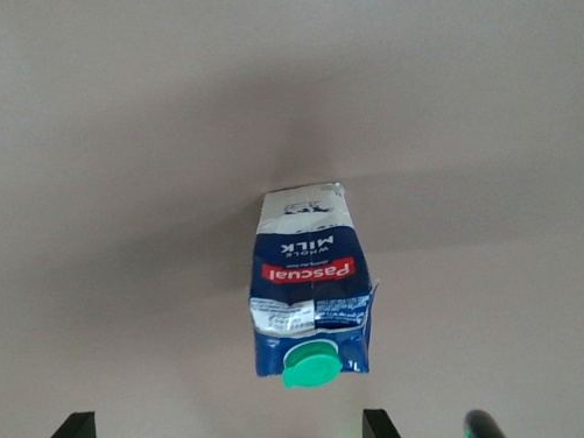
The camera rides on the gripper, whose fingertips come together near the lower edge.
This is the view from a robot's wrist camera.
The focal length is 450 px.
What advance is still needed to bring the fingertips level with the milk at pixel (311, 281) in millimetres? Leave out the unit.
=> 109
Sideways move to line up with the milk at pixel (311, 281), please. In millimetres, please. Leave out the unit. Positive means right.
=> 43
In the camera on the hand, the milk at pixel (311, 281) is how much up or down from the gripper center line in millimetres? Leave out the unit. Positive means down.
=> -31
